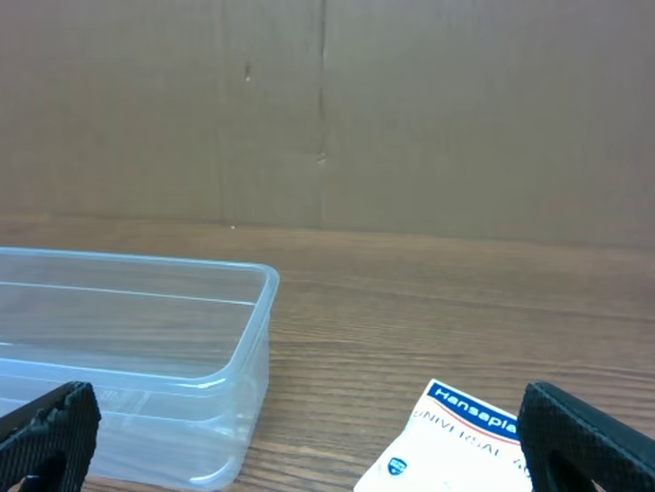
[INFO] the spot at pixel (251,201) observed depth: 25.7 in
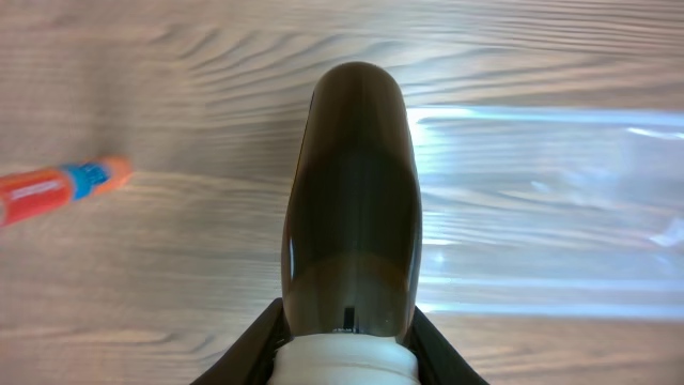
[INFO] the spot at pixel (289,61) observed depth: 11.1 in
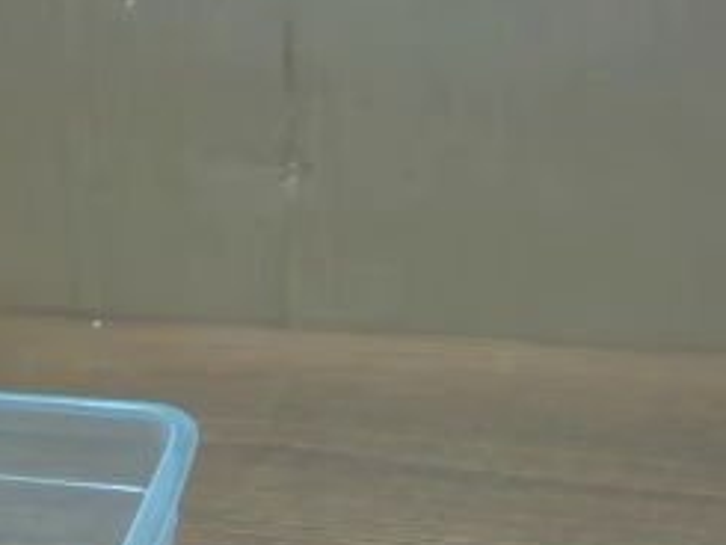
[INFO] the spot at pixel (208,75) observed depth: 23.9 in
